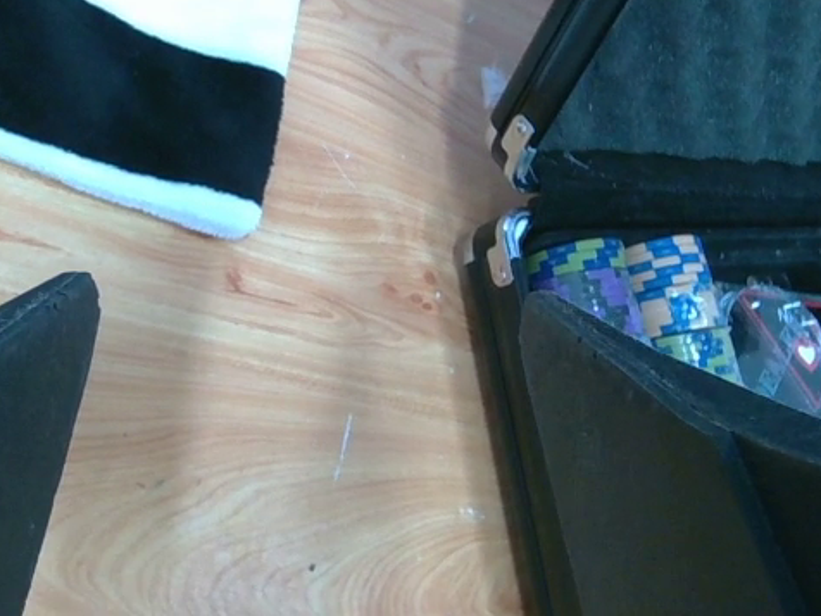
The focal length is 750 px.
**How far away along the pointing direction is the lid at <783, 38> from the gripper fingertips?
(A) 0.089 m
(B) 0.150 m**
(B) 0.150 m

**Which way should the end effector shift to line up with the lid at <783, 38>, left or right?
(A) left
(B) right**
(B) right

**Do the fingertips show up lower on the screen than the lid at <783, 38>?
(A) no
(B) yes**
(B) yes

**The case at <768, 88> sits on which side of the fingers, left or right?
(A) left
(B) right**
(B) right

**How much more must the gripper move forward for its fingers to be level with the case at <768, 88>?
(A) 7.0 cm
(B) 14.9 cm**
(B) 14.9 cm

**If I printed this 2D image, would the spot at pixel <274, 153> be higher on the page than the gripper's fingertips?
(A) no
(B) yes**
(B) yes

